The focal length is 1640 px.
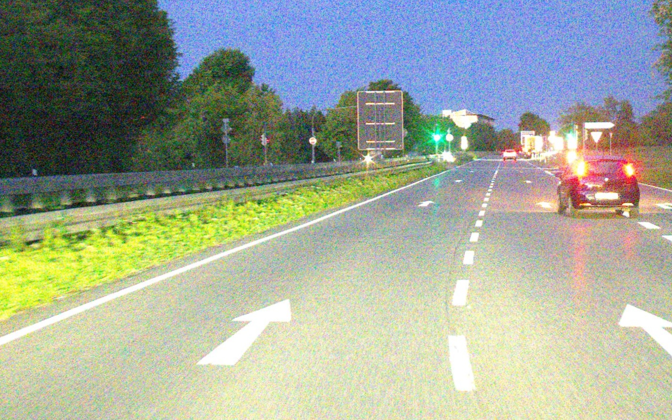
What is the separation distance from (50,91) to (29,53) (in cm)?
606

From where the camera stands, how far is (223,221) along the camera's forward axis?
2685 centimetres

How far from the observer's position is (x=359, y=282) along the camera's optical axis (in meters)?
19.0

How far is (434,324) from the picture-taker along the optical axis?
574 inches

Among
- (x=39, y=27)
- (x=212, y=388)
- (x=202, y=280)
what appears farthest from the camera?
(x=39, y=27)

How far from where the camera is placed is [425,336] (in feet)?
44.7

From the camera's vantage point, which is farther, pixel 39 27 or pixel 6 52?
pixel 39 27

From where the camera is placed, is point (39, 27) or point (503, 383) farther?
point (39, 27)

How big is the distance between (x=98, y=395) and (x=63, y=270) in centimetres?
636

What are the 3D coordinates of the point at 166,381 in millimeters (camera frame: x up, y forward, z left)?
(-1118, 10872, 1114)

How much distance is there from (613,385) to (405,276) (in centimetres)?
911

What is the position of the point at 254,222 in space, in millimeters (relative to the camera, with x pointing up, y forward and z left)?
(-213, 29212, 1446)

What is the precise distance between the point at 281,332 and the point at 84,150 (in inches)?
2483

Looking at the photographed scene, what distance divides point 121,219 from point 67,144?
50589 millimetres

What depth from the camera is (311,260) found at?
891 inches

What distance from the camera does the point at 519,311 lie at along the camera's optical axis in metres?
15.7

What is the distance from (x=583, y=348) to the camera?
12847 millimetres

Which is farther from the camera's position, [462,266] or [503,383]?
[462,266]

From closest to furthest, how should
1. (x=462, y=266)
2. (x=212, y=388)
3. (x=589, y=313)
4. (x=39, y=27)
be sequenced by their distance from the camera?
(x=212, y=388) → (x=589, y=313) → (x=462, y=266) → (x=39, y=27)

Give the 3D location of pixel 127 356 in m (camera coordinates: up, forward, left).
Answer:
(-1.05, 11.94, 1.50)

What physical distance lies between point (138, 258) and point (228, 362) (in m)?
8.43

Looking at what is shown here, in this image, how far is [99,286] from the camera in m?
17.8

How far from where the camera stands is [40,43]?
212 feet
